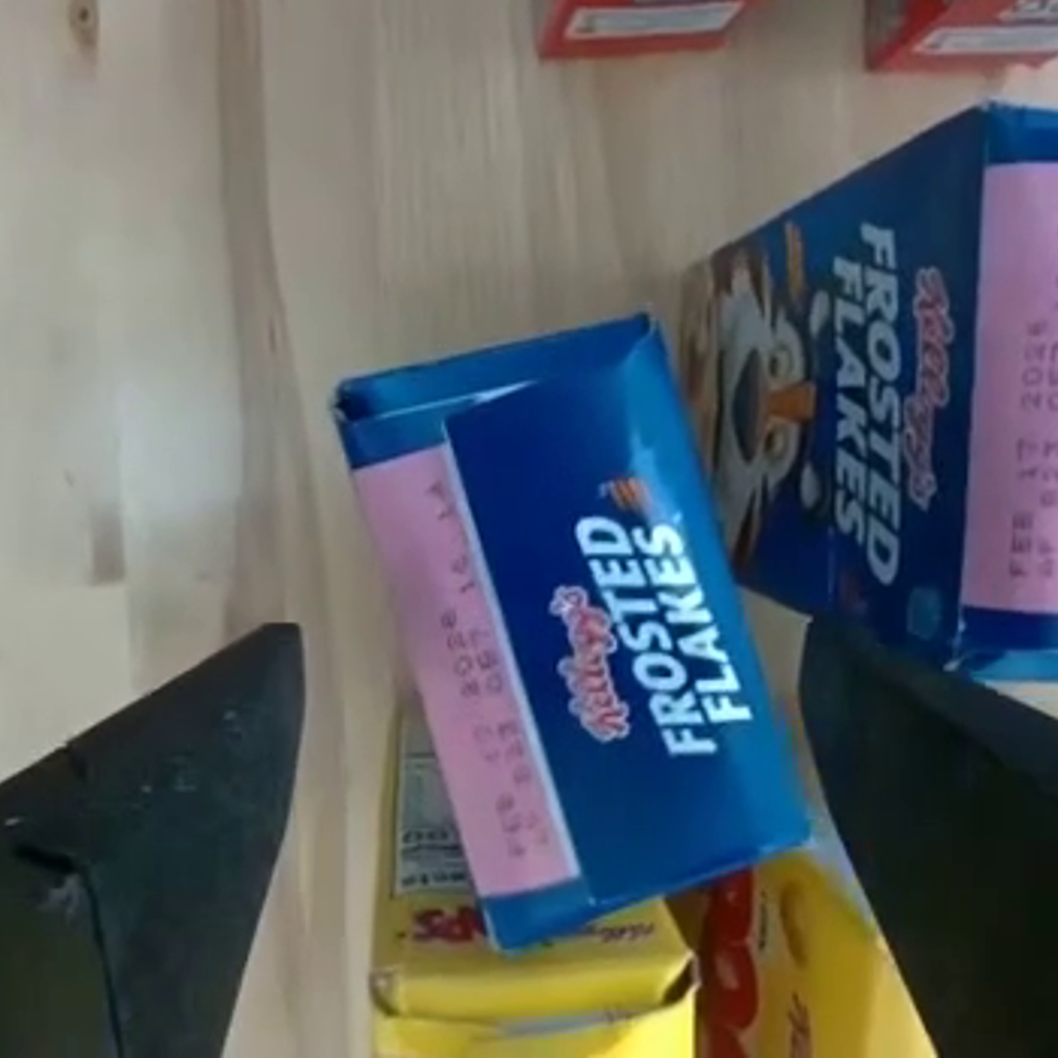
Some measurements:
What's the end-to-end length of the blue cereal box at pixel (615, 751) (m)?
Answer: approximately 0.068m
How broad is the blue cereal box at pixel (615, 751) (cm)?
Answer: approximately 3.9cm
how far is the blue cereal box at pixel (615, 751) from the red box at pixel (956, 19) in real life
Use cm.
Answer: approximately 17.9cm
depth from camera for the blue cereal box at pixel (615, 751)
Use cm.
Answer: approximately 11.6cm
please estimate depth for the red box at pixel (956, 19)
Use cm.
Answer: approximately 20.4cm
